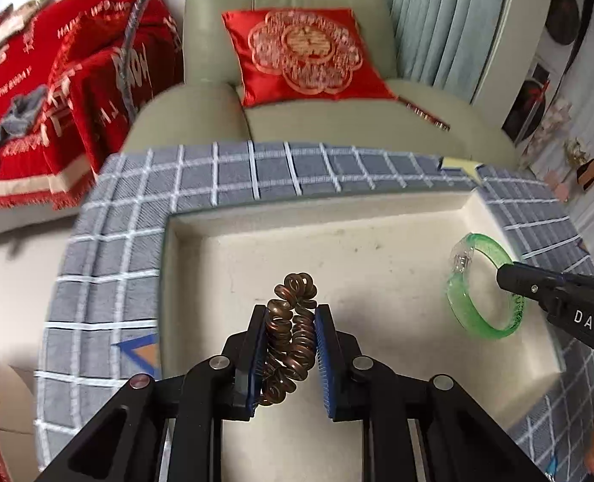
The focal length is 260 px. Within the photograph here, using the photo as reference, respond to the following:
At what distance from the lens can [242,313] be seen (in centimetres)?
16.7

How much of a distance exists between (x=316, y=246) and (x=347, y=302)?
5.1 cm

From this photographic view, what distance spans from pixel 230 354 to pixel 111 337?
131 mm

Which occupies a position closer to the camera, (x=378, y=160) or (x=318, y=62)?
(x=378, y=160)

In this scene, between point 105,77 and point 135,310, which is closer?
point 135,310

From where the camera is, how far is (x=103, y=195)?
0.723ft

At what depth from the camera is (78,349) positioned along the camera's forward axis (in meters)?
0.133

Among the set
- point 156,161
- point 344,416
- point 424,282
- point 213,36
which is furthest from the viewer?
point 213,36

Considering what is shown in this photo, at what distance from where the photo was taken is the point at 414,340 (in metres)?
0.164

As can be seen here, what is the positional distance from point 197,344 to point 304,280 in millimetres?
88

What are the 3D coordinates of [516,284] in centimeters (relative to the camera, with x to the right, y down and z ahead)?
(15.2, 2.9, 13.3)

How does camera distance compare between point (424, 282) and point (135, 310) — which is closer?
point (135, 310)

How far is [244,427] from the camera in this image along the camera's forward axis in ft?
0.406

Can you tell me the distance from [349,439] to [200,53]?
935 mm

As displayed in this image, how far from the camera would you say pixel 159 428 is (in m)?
0.056

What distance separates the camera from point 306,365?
99mm

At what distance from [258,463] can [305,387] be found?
2.26 inches

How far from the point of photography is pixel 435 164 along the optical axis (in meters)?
0.304

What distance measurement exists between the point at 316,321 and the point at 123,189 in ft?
0.797

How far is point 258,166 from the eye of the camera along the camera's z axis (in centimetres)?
26.3

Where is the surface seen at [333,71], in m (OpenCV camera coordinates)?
(0.096, -0.439, 0.574)

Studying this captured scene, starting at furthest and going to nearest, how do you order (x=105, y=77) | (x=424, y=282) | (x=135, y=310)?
(x=105, y=77) → (x=424, y=282) → (x=135, y=310)

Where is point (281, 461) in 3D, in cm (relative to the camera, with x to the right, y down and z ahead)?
(-0.9, 12.8, 11.3)
